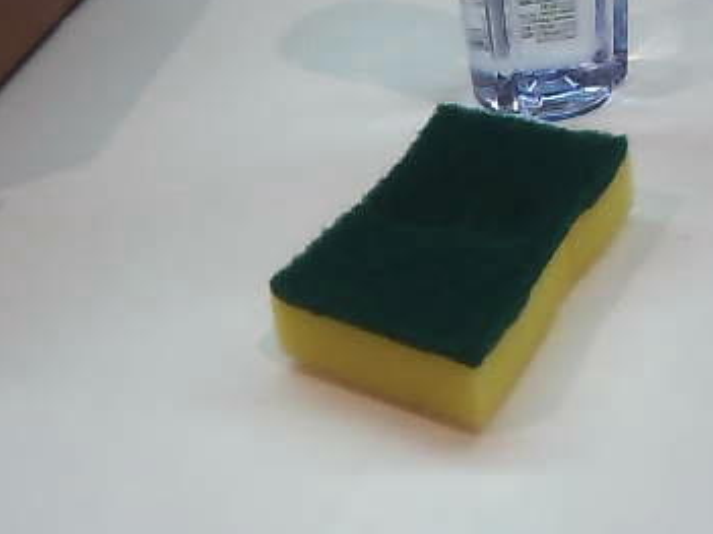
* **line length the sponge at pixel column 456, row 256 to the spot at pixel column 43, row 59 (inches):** 12.1
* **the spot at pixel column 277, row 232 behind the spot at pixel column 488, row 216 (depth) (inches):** 2.4
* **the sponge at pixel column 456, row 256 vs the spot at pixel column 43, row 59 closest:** sponge at pixel column 456, row 256
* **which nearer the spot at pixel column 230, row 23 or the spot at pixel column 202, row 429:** spot at pixel column 202, row 429
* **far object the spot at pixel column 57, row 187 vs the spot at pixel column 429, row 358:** spot at pixel column 57, row 187
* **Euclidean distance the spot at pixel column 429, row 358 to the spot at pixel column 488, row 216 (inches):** 2.2
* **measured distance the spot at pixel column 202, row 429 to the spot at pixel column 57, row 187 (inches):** 6.3
